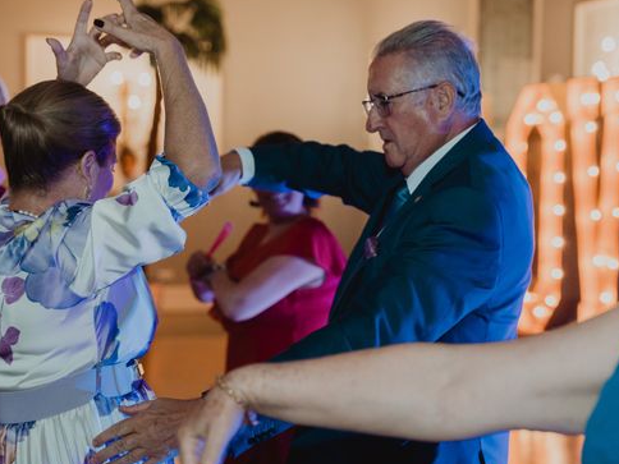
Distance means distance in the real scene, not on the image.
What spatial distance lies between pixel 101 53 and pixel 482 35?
17.2 feet

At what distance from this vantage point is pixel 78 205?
5.06ft

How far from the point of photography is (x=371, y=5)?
8534 millimetres

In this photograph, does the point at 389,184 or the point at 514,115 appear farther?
the point at 514,115

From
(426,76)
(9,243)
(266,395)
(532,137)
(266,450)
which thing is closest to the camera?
(266,395)

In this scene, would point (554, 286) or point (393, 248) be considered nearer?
point (393, 248)

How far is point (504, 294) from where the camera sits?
5.94 ft

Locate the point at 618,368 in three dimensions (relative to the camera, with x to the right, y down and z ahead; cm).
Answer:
(35, 16, 105)

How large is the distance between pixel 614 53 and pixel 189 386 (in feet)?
11.1

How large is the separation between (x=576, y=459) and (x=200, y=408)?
12.4 ft

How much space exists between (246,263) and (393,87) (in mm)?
1208

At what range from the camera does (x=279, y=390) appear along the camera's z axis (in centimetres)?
106

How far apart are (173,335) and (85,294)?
21.4 ft

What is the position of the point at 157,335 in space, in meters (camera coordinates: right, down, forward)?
(-1.32, 0.90, 7.85)

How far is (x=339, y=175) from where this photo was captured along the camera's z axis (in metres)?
2.35

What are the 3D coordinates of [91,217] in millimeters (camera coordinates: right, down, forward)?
(-359, -23, 1479)

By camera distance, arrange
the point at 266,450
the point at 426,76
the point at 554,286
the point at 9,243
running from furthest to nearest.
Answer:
1. the point at 554,286
2. the point at 266,450
3. the point at 426,76
4. the point at 9,243

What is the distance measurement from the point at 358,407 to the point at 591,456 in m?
0.27

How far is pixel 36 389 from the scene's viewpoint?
1573 millimetres

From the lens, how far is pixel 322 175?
237 cm

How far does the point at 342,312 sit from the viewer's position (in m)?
1.77

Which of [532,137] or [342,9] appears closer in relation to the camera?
[532,137]

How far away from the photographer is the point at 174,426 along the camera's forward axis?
149 centimetres
